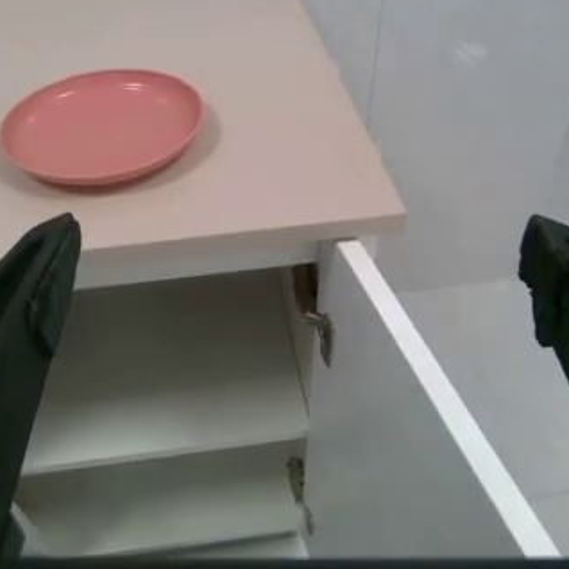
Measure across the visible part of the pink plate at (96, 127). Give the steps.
True span ~ 16.4 cm
Edge pixels: (2, 127), (199, 127)
Span in pixels = 199 - 2 = 197 px
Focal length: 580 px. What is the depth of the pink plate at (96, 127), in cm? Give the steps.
Depth = focal length * true span / span in pixels = 580 * 16.4 / 197 = 48.3 cm
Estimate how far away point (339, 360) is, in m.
0.49
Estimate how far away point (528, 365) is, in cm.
117.0
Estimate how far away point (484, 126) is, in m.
1.13
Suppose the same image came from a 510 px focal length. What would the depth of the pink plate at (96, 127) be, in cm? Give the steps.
Depth = focal length * true span / span in pixels = 510 * 16.4 / 197 = 42.5 cm
